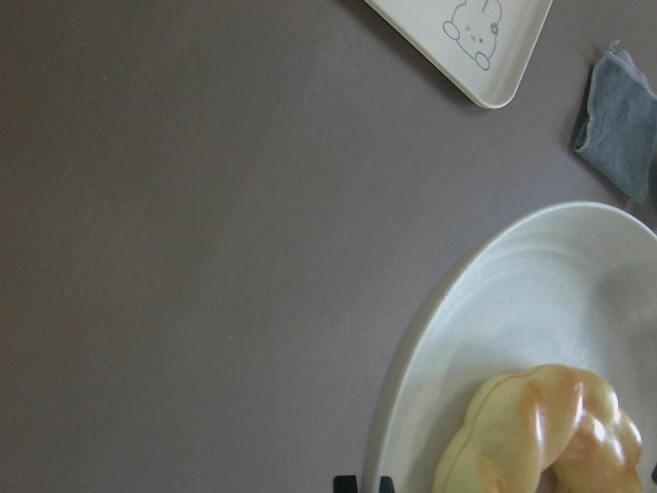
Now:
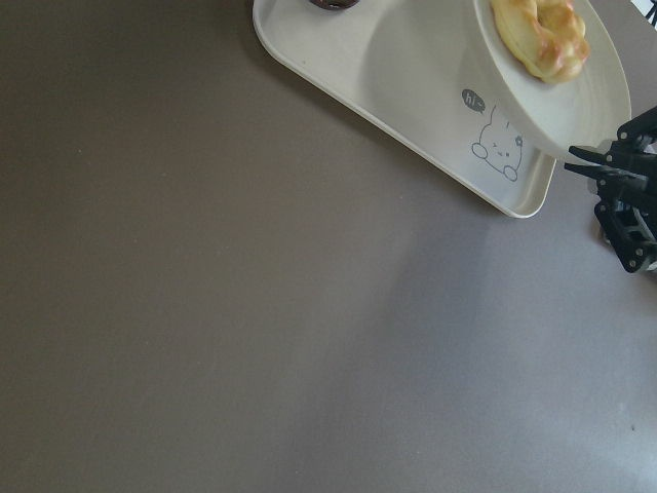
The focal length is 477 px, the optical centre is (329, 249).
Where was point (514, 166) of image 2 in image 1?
[487, 55]
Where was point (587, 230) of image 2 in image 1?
[558, 137]
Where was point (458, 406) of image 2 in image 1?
[409, 295]
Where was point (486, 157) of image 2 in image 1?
[457, 39]
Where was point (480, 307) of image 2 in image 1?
[440, 197]
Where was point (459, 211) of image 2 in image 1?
[425, 91]
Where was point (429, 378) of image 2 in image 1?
[381, 262]
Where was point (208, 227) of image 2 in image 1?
[144, 60]
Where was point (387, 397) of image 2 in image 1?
[335, 275]
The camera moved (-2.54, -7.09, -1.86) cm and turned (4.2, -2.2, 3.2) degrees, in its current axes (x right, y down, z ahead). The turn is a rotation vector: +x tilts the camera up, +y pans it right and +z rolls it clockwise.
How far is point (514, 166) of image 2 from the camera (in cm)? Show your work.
Match in image 1: (487, 55)
Lens distortion: small
Corrected for the turn = (487, 55) rotated by (-4.2, 2.2, -3.2) degrees = (493, 84)
Parallax in y = 84 − 166 = -82 px
Pixels from centre = 84 − 249 = -165 px
Depth = (focal length × move down − pixels from centre × move ahead) / parallax = (477 × (-7.09) − (-165) × (-1.86)) / (-82) = (-3381.93 − 306.9) / (-82) = -3688.83 / (-82) = 45.0 cm
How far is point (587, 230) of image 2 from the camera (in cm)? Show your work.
Match in image 1: (558, 137)
Lens distortion: small
Corrected for the turn = (558, 137) rotated by (-4.2, 2.2, -3.2) degrees = (571, 158)
Parallax in y = 158 − 230 = -72 px
Pixels from centre = 158 − 249 = -91 px
Depth = (focal length × move down − pixels from centre × move ahead) / parallax = (477 × (-7.09) − (-91) × (-1.86)) / (-72) = (-3381.93 − 169.26) / (-72) = -3551.19 / (-72) = 49.3 cm
